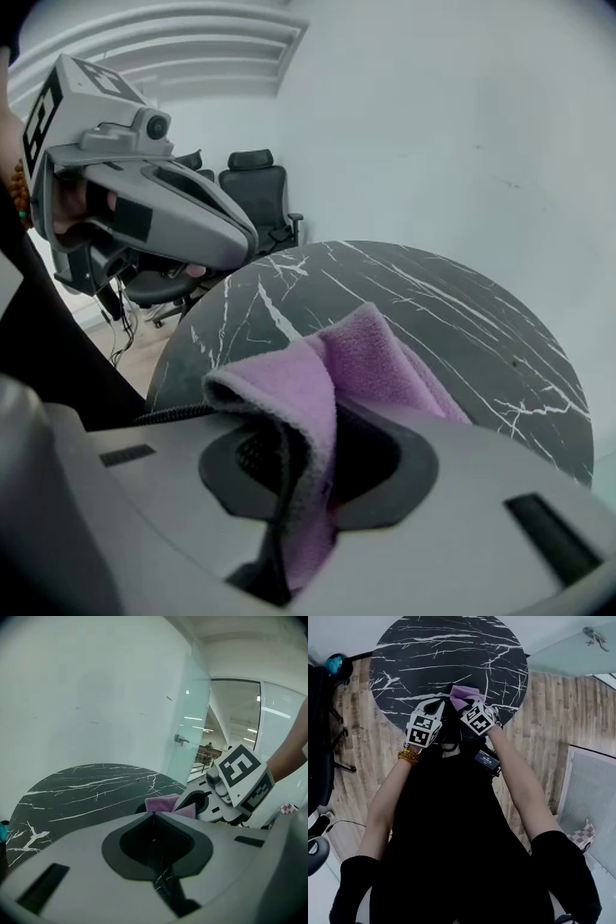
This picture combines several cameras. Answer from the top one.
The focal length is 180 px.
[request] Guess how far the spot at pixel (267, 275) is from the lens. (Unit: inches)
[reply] 15.3 inches
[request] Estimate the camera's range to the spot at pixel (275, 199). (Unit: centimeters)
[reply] 128.7 centimeters
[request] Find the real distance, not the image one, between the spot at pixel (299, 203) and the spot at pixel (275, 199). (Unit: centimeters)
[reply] 20.9 centimeters
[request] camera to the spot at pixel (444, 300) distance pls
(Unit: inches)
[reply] 12.5 inches
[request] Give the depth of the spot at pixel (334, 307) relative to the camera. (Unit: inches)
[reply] 12.1 inches
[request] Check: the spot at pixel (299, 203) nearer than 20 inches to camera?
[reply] nope
